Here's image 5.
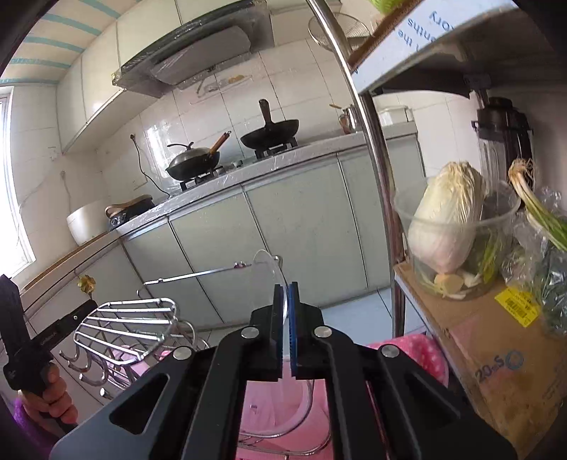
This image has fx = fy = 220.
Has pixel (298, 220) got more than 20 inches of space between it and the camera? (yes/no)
Yes.
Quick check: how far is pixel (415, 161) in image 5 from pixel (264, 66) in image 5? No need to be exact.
The estimated distance from pixel (264, 66) in image 5 to pixel (415, 161) in image 5 is 43 inches.
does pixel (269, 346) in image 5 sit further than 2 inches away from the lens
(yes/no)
Yes.
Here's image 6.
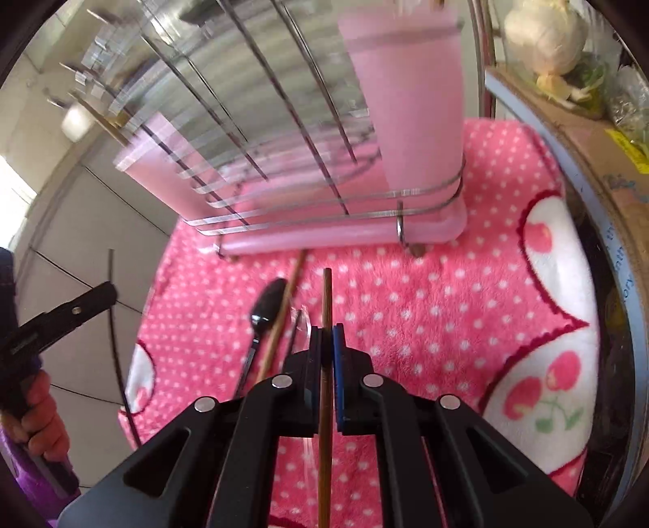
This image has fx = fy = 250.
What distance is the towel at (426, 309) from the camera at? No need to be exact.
The camera is separated from the towel at (426, 309) by 7 inches.
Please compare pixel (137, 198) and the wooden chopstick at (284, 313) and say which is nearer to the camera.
Depth-wise, of pixel (137, 198) and the wooden chopstick at (284, 313), the nearer is the wooden chopstick at (284, 313).
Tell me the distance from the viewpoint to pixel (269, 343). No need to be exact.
In this image, the depth of pixel (269, 343) is roughly 8 inches.
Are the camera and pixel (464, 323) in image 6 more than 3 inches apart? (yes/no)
Yes.
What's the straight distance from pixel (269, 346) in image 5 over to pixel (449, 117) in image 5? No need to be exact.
Between pixel (269, 346) in image 5 and pixel (449, 117) in image 5, the distance is 31 inches.
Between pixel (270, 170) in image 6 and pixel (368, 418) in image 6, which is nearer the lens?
When pixel (368, 418) in image 6 and pixel (270, 170) in image 6 are compared by distance to the camera, the closer is pixel (368, 418) in image 6.
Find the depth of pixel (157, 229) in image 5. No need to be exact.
The photo places pixel (157, 229) in image 5 at a depth of 36 inches.
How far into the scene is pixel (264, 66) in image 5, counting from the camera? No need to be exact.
Pixel (264, 66) in image 5 sits 43 inches from the camera.
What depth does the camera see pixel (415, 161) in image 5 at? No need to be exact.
Pixel (415, 161) in image 5 lies at roughly 30 inches from the camera.
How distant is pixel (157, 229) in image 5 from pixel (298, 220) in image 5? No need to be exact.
Pixel (298, 220) in image 5 and pixel (157, 229) in image 5 sit about 26 inches from each other.
